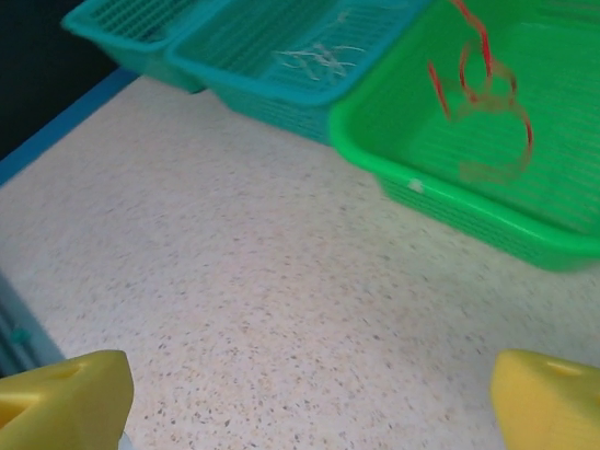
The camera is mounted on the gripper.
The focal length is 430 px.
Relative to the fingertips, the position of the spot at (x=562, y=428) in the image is lower.
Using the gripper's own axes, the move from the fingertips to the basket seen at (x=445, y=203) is 9.6cm to the right, 5.4cm down and 20.3cm forward.
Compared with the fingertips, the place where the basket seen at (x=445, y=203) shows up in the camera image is higher.
